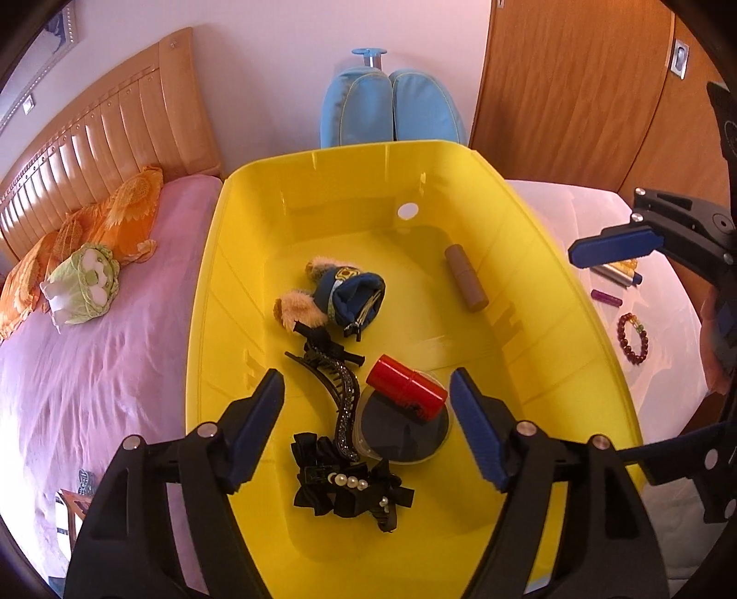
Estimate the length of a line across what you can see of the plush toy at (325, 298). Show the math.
Physical size ≈ 7.7 cm
Edges: (294, 290), (376, 313)
Size in the image = √((376 − 294)² + (313 − 290)²) = 85 px
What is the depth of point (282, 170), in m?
0.237
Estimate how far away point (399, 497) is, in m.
0.163
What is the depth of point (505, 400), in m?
0.220
